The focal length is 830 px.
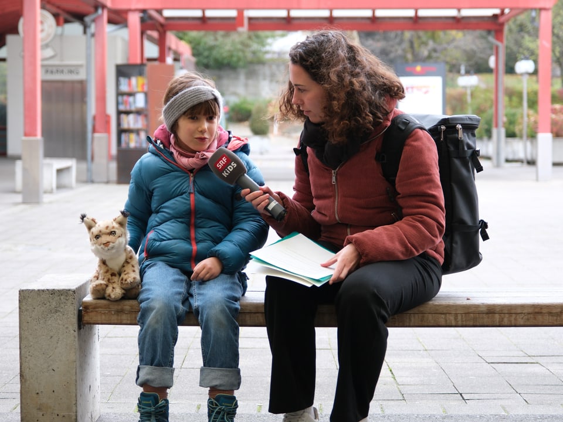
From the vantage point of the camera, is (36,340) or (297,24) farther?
(297,24)

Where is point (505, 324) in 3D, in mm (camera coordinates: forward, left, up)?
(3102, -836, -424)

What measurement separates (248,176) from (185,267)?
46 centimetres

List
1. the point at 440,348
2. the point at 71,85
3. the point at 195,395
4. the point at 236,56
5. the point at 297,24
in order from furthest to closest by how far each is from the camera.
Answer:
the point at 236,56, the point at 71,85, the point at 297,24, the point at 440,348, the point at 195,395

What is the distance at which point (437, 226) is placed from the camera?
3.00 meters

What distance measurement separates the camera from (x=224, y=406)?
9.89ft

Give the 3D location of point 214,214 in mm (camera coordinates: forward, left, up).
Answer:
(3428, 277, -13)

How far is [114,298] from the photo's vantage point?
3.13m

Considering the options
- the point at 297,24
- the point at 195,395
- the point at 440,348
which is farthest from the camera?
the point at 297,24

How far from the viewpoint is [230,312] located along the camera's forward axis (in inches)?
121

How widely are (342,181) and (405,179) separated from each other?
0.25 metres

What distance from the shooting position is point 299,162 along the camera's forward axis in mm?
3420

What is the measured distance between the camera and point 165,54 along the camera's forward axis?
23.0 meters

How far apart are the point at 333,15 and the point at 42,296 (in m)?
19.4

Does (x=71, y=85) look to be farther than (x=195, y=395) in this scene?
Yes

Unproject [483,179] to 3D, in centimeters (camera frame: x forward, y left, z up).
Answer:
(1858, -452, 72)

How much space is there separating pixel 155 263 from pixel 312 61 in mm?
1010

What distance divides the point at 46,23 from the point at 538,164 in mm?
10647

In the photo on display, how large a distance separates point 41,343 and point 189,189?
2.77 feet

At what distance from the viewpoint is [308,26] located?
22203 mm

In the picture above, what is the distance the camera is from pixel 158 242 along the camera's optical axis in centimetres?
336

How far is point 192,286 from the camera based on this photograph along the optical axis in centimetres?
327
